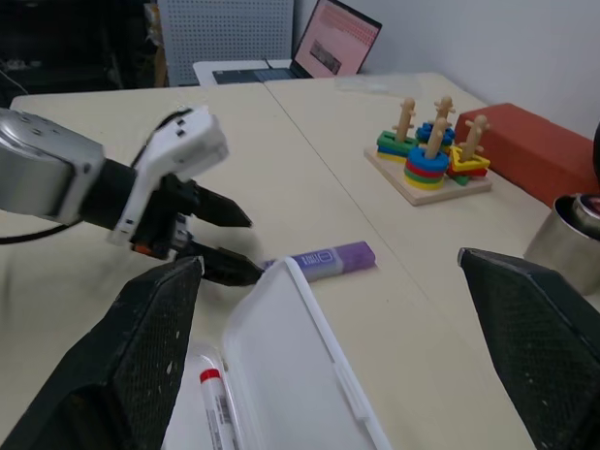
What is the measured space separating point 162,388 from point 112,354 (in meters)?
0.02

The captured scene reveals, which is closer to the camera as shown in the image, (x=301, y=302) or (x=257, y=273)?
(x=301, y=302)

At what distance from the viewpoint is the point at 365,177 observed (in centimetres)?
49.8

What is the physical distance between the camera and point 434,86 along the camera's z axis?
78.5 cm

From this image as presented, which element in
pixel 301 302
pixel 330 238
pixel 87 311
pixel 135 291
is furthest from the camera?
pixel 330 238

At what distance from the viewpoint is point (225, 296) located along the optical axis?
1.057 feet

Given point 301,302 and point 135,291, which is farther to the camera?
point 301,302

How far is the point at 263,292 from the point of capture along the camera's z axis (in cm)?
25.7

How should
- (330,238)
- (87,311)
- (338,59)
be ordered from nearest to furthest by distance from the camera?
(87,311) → (330,238) → (338,59)

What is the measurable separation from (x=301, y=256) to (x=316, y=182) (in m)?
0.15

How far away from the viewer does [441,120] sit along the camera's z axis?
1.452 feet

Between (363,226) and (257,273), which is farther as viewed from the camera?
(363,226)

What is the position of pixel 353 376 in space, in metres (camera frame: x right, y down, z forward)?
(0.025, 0.072, 0.181)

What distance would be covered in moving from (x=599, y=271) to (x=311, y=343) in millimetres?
302

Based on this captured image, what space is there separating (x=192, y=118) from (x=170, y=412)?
236 mm

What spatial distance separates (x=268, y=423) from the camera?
0.751 ft

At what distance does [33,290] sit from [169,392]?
299mm

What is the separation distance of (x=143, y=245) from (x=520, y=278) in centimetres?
25.5

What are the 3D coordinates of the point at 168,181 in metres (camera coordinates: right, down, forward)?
(-0.094, -0.031, 0.271)

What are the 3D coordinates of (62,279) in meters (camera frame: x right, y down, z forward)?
(-0.199, 0.046, 0.316)

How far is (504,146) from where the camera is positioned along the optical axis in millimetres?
515

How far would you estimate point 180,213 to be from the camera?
28.8 centimetres

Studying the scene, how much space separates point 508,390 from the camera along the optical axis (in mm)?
81
